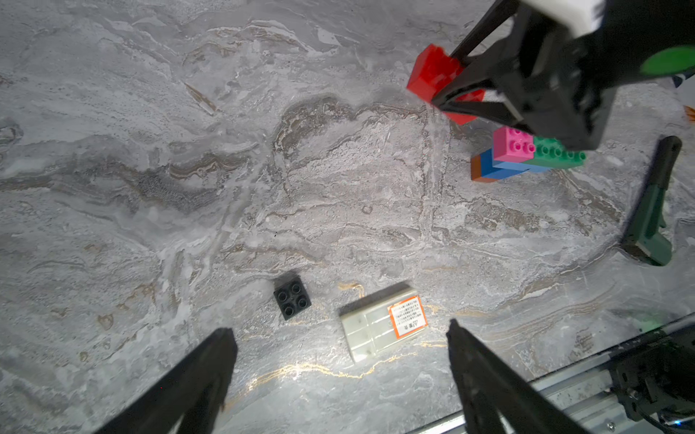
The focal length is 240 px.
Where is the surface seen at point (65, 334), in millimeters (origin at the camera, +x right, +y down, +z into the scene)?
(-275, 121, 241)

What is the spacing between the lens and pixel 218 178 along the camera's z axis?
0.288 metres

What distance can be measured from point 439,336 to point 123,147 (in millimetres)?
430

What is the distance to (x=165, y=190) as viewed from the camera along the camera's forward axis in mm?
276

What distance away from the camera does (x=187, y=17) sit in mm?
311

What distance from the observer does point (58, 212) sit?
10.06 inches

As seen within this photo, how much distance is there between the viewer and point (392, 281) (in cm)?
30.5

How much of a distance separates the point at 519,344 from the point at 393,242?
212 mm

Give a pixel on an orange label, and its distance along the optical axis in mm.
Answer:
(409, 317), 283 mm

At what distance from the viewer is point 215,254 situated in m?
0.275

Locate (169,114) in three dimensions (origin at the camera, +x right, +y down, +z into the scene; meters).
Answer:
(-0.206, -0.102, 0.289)

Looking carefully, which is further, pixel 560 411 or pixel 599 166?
pixel 599 166

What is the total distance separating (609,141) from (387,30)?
401mm

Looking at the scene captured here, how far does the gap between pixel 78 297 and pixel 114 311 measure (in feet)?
0.121

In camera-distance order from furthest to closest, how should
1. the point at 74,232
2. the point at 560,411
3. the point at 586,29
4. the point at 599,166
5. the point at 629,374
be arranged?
the point at 599,166, the point at 629,374, the point at 74,232, the point at 586,29, the point at 560,411

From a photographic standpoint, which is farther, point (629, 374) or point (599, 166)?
point (599, 166)

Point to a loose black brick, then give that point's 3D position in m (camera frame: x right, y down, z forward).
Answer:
(292, 297), at (-0.054, 0.093, 0.264)

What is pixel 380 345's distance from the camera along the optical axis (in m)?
0.272

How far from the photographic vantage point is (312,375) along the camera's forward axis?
0.273 meters
